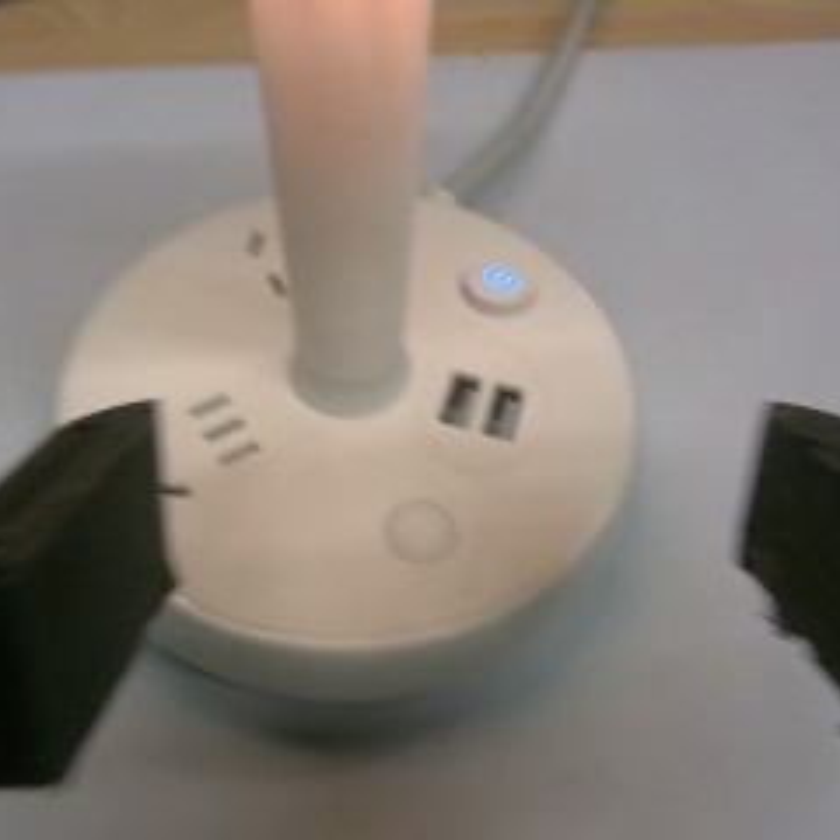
> Which direction on screen, down or up, brings the lit blue button at (498,281) to the plain round button at (421,530)?
down
> Is the plain round button at (421,530) less broad than 0.026 metres? Reply YES or NO.
YES
